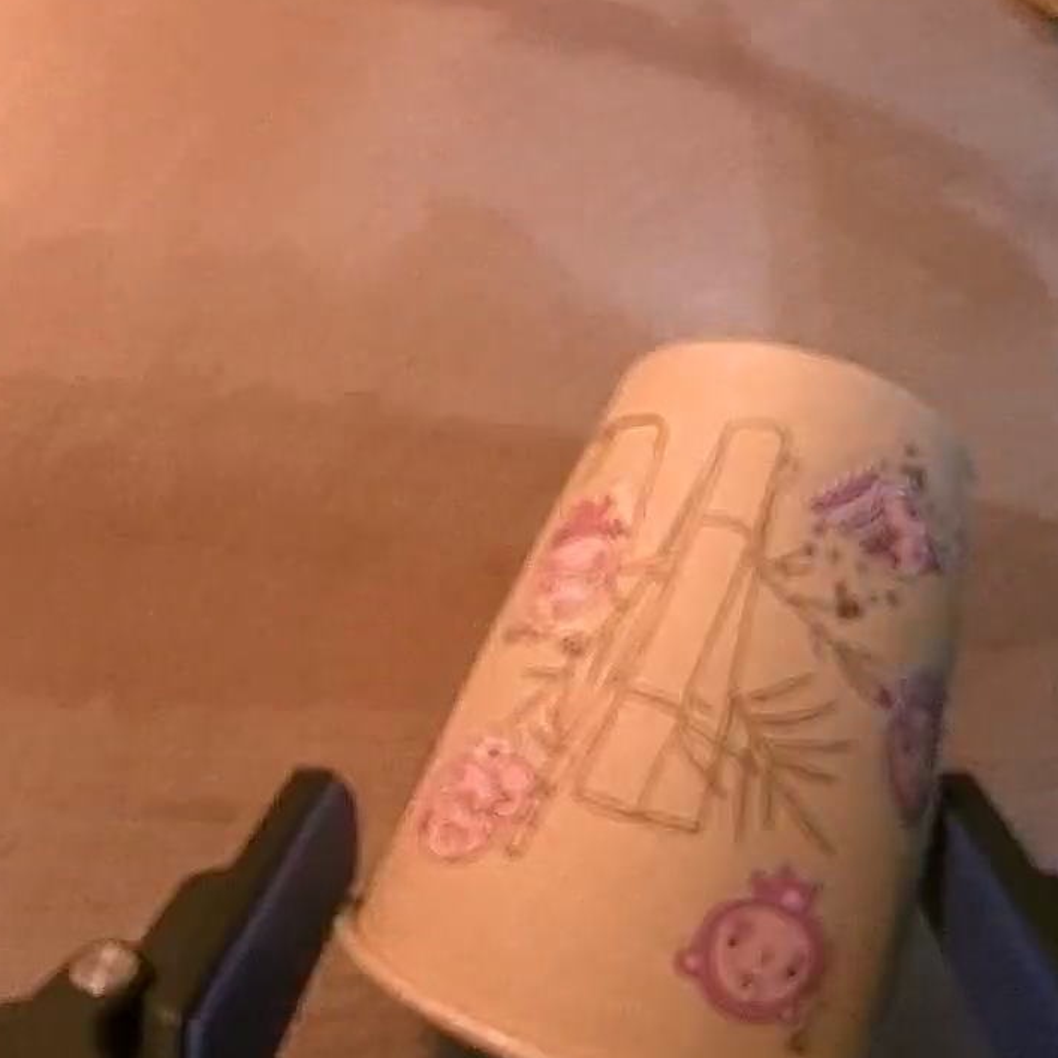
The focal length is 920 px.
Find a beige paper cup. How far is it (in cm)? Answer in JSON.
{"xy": [708, 725], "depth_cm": 8.7}
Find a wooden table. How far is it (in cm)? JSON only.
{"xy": [35, 261], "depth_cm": 11.9}
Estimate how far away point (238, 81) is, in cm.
14.0
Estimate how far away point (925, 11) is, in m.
0.252
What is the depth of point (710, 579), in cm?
9.3
